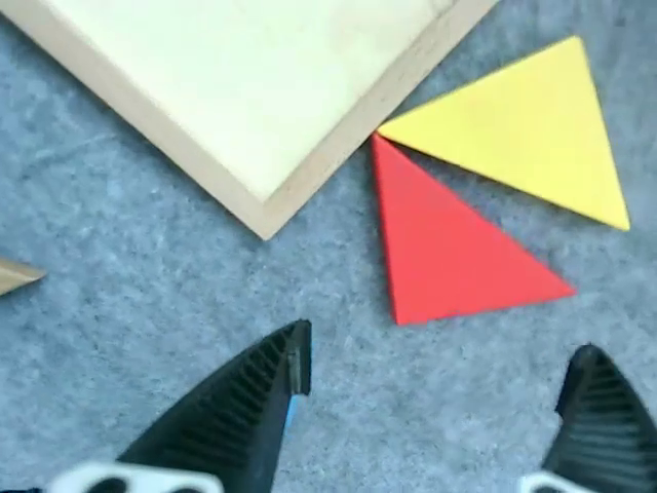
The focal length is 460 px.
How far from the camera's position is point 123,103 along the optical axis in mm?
142

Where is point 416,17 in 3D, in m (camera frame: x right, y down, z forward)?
(0.023, -0.071, 0.145)

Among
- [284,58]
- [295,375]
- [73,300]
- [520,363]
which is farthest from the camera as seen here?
[520,363]

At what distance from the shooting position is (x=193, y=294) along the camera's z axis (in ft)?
0.554

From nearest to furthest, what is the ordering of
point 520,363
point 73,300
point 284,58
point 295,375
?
1. point 295,375
2. point 284,58
3. point 73,300
4. point 520,363

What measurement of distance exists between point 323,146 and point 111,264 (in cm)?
8.5

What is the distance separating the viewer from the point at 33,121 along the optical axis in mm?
149

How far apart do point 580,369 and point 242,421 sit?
0.239ft

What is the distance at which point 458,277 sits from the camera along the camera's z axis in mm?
164

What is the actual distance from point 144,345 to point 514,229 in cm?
14.4

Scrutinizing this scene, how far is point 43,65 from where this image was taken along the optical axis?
0.144 meters

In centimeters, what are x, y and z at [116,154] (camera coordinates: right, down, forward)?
(-7.4, -3.0, 15.3)

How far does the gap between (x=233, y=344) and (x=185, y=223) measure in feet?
0.163

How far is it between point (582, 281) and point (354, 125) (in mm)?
107

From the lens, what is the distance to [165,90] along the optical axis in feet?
0.481

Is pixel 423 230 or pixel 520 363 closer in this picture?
pixel 423 230

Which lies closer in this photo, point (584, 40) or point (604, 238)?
point (584, 40)

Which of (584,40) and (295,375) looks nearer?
(295,375)

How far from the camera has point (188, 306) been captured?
17.0 centimetres

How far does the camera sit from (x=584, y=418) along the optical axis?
0.087m

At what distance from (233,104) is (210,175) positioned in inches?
0.94

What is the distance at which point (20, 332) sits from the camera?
0.556 feet

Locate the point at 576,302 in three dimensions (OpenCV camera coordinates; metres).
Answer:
(0.092, 0.022, 0.181)
